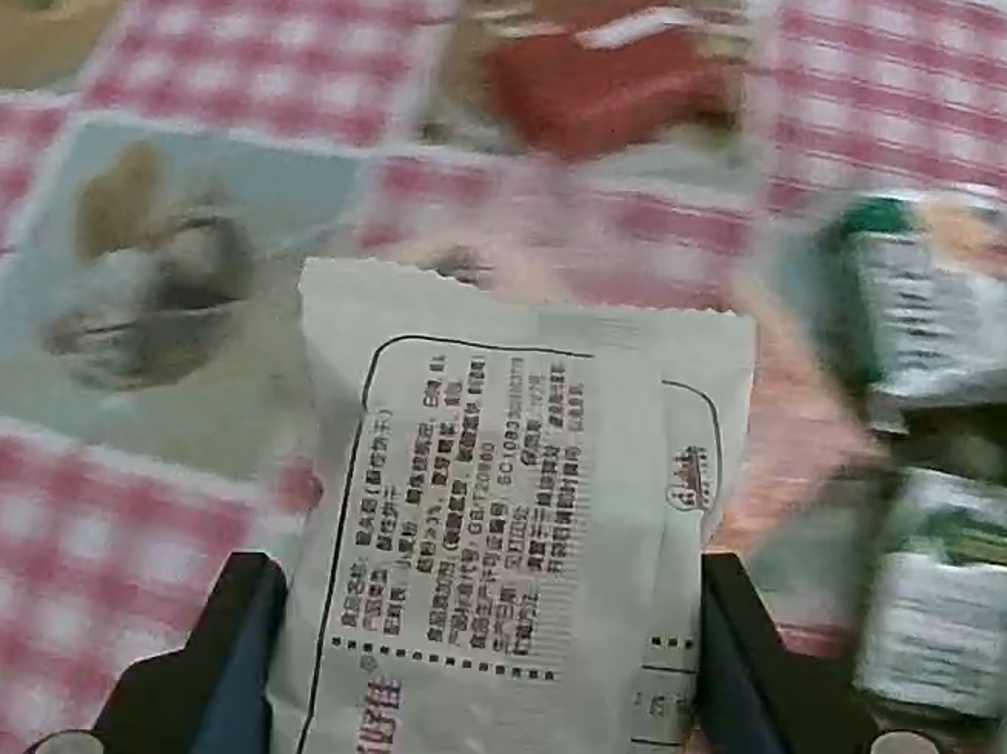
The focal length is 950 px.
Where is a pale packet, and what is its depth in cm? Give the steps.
Position in the image: (491, 634)
Edges: (298, 568), (698, 615)
Size in pixels = sqrt((698 - 298)^2 + (615 - 568)^2) = 403 px
Actual size: about 4.6 cm
Distance = focal length * actual size / size in pixels = 950 * 4.6 / 403 = 10.8 cm
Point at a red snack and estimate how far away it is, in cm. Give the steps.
Position in the image: (585, 93)
Edges: (499, 110), (717, 58)
Size in pixels = sqrt((717 - 499)^2 + (110 - 58)^2) = 224 px
Actual size: about 7.3 cm
Distance = focal length * actual size / size in pixels = 950 * 7.3 / 224 = 31.0 cm
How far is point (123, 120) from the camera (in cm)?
32.4
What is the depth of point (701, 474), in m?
0.112
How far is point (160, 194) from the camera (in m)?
0.308
